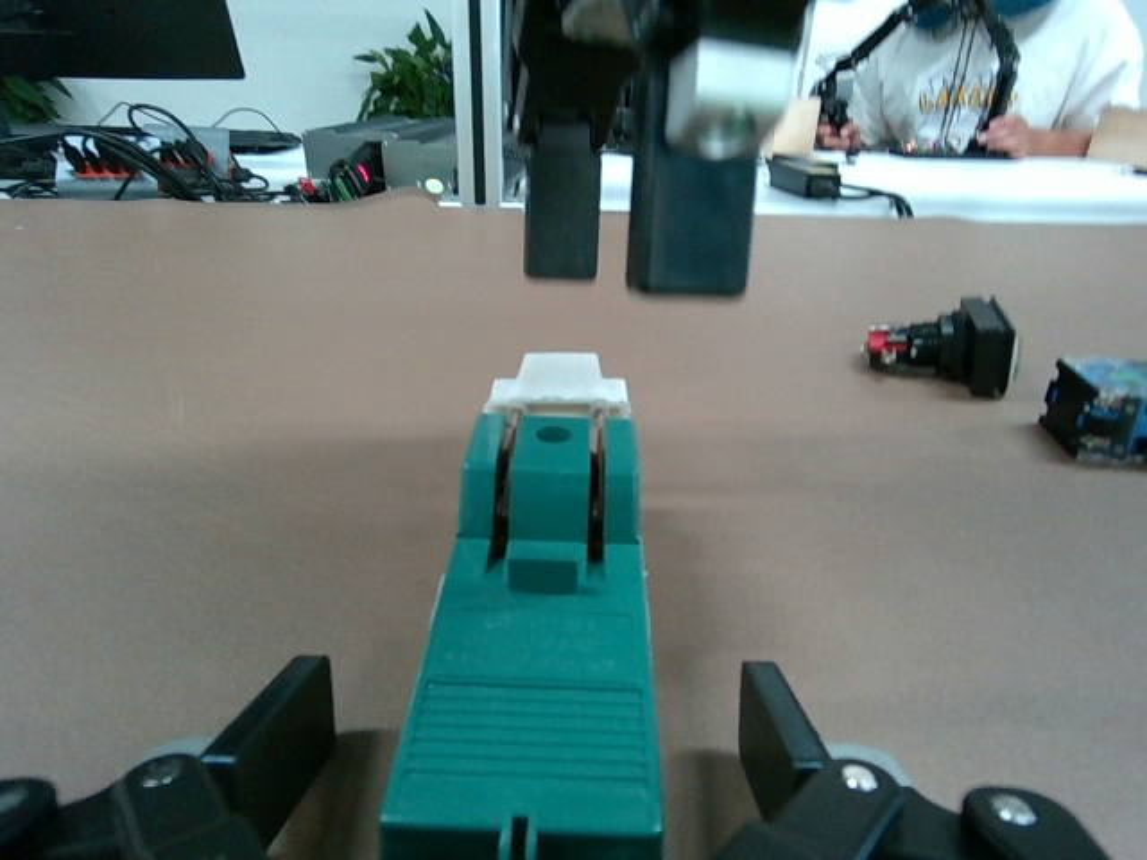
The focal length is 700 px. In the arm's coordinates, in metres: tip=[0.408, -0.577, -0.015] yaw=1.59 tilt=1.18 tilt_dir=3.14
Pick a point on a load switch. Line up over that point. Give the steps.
Load switch: pixel (543, 662)
Going straight down, the gripper lands at: (535, 700)
Gap right in the picture: about 0.003 m
Gap up in the picture: about -0.022 m (as if seen from straight overhead; perspective puts the point's pixel above the landing spot)
Picture right, in the arm's axes = (cos(yaw), sin(yaw)) = (cos(1.59), sin(1.59)) = (-0.019, 1.000)
Picture up, in the arm's axes = (-sin(yaw), cos(yaw)) = (-1.000, -0.019)
Move = gap right * picture right + gap up * picture up = 0.003 * (-0.019, 1.000) + (-0.022) * (-1.000, -0.019) = (0.022, 0.003) m
Target = tip + move = (0.408, -0.577) + (0.022, 0.003) = (0.430, -0.574) m
Distance to move = sqrt(0.022^2 + 0.003^2) = 0.022 m
Lined up before the move (within 0.02 m)? 0.022 >= 0.02, so no
